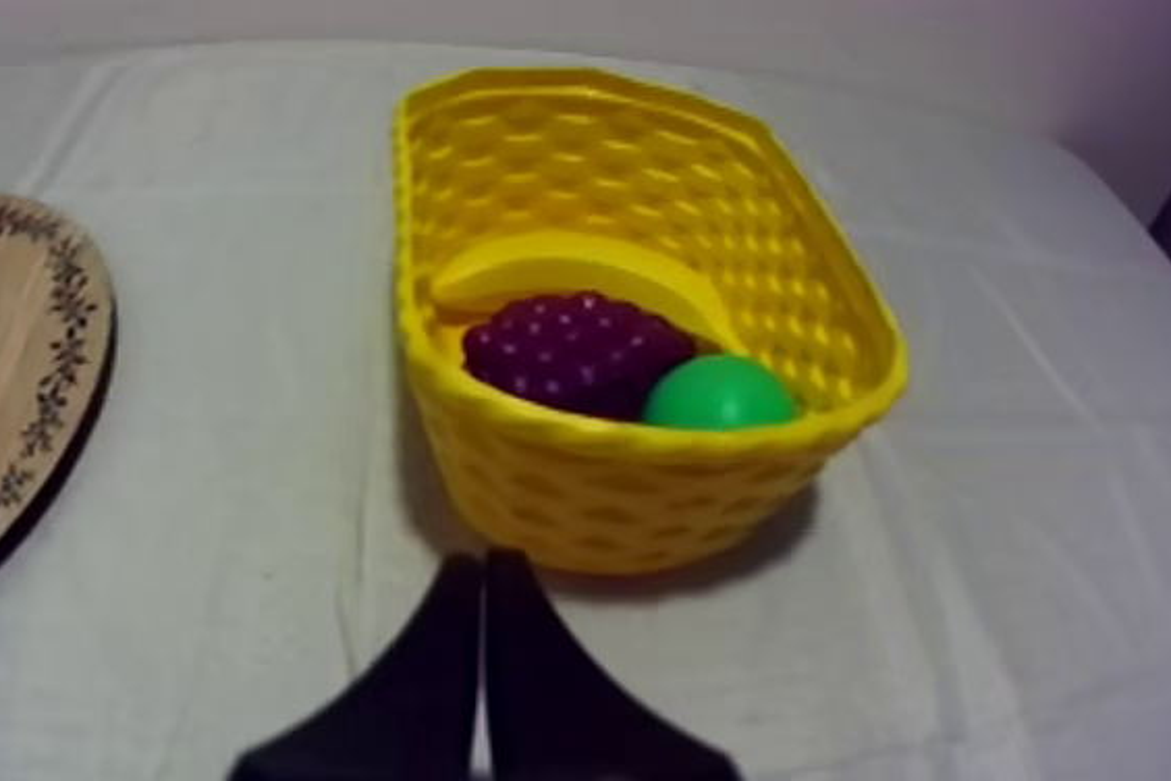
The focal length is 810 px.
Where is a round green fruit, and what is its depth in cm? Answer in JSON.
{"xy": [719, 395], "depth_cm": 30.1}
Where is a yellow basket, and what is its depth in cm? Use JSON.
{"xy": [623, 499], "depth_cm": 24.3}
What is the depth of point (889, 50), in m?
0.626
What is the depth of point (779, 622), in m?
0.301
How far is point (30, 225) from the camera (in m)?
0.393
